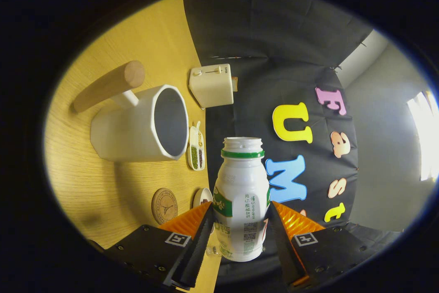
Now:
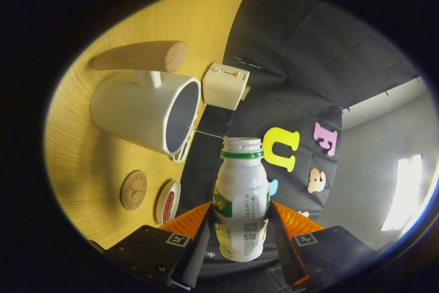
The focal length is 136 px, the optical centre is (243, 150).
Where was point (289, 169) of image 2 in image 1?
[309, 141]
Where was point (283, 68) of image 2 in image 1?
[259, 49]
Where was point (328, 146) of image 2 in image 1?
[337, 106]
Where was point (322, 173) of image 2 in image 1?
[343, 134]
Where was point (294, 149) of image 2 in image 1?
[305, 119]
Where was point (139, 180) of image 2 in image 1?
[167, 197]
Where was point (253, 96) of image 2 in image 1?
[244, 84]
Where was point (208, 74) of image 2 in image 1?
[191, 80]
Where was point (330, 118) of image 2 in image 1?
[327, 80]
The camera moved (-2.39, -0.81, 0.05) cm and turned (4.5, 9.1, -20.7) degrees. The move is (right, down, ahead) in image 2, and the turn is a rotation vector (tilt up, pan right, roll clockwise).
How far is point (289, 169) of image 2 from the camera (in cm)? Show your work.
Match in image 1: (309, 141)
Lens distortion: too large to triangulate
Depth ≈ 89.6 cm
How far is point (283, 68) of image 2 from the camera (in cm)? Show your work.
Match in image 1: (259, 49)
Lens distortion: too large to triangulate
Depth ≈ 79.7 cm
